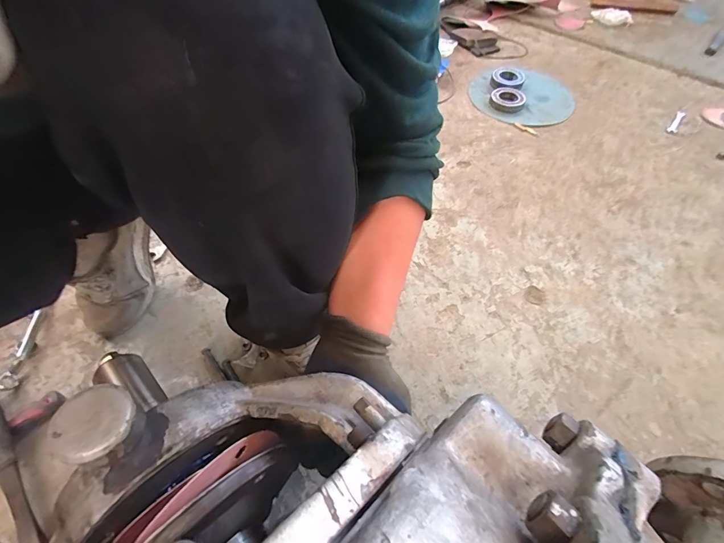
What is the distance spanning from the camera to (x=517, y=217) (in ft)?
2.601

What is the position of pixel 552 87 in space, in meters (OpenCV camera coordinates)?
(0.554, -0.534, 1.039)

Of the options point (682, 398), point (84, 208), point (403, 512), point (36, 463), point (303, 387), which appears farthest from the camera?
point (682, 398)

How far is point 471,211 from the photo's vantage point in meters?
0.791

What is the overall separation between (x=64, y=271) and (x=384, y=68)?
0.522 metres

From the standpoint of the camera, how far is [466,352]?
0.618 m

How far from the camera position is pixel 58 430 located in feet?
0.655

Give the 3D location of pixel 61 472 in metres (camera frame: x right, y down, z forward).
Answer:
(-0.431, 0.289, 0.513)

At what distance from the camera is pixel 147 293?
2.163ft

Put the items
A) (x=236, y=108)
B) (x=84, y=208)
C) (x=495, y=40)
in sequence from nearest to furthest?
(x=236, y=108) → (x=84, y=208) → (x=495, y=40)

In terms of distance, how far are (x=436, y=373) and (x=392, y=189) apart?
38.0 cm

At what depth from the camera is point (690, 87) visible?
102.2 centimetres

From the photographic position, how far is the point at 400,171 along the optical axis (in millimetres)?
333

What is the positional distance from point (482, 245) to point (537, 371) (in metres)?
0.265

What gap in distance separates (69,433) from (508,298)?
2.146 feet

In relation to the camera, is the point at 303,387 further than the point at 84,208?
No

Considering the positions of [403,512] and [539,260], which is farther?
[539,260]

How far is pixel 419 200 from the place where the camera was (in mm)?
346

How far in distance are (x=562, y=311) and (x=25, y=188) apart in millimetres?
799

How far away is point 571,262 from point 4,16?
0.817 meters

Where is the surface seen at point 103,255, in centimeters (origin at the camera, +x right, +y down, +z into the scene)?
(-40.3, -2.5, 55.6)

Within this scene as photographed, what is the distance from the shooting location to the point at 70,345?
62.5cm

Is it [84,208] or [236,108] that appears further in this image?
[84,208]
